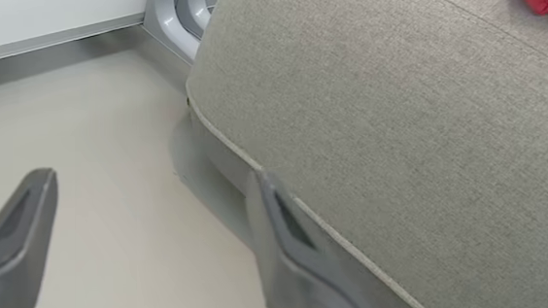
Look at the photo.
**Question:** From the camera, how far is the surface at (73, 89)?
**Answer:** ~64.6 centimetres

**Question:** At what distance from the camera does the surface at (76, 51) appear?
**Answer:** ~71.2 centimetres

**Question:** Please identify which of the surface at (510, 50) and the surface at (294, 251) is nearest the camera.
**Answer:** The surface at (294, 251)

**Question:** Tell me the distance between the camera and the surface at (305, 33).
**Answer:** ~42.0 centimetres

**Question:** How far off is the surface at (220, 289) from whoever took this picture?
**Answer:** ~51.4 centimetres

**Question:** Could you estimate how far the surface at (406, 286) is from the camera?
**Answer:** ~45.0 centimetres

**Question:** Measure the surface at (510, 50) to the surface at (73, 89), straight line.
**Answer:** ~51.9 centimetres

